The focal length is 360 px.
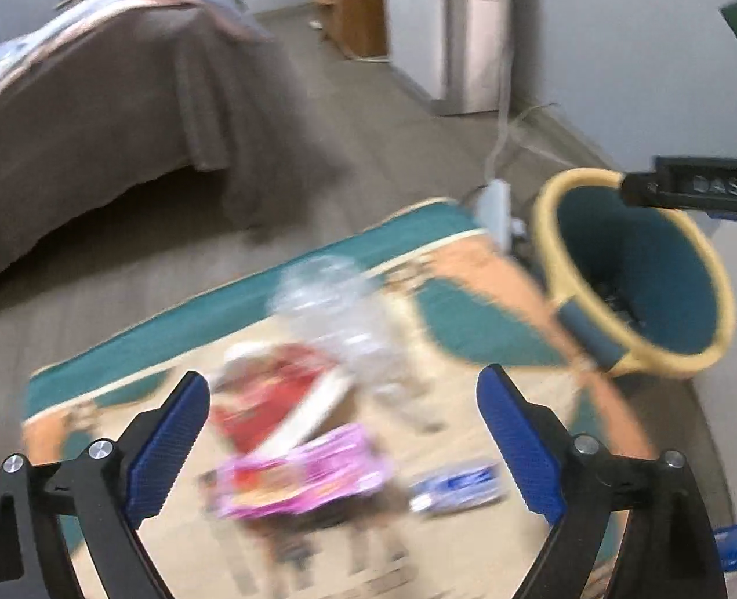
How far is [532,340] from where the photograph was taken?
0.852 ft

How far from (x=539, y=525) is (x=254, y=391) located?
0.218 m

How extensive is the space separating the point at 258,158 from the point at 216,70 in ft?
0.798

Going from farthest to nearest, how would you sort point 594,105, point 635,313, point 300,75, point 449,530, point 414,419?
point 300,75 → point 594,105 → point 635,313 → point 414,419 → point 449,530

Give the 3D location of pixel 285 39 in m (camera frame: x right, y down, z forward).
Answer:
(-0.459, -1.500, 1.621)

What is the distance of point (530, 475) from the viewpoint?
2.95 inches

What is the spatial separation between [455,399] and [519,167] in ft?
2.372

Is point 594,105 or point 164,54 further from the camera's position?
point 594,105

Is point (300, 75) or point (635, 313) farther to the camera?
point (300, 75)

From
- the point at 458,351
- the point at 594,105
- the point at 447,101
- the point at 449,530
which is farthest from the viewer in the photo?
the point at 447,101

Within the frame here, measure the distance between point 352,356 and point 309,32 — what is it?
85.21 inches

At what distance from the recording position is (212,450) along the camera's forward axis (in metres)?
0.232

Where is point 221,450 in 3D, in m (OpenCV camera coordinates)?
(-0.107, 0.114, 0.233)

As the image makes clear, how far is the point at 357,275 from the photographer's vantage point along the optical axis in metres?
0.258

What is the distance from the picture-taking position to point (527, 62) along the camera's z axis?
78.9 cm

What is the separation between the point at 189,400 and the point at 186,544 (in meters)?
0.195

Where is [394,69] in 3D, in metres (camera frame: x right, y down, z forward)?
(0.105, -0.822, 1.090)

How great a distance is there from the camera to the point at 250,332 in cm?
27.7

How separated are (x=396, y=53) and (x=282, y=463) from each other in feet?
4.075

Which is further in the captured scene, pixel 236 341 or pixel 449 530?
pixel 236 341

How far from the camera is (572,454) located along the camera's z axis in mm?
68

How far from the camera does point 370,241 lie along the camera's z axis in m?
0.318

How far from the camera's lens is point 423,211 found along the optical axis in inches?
13.62
